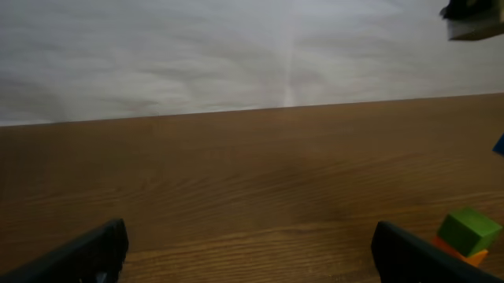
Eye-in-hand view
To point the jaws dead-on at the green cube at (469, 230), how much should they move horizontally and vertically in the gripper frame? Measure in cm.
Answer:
It's 18 centimetres to the right and 8 centimetres down.
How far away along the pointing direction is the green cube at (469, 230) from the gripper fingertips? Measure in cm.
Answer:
It's 9 centimetres.
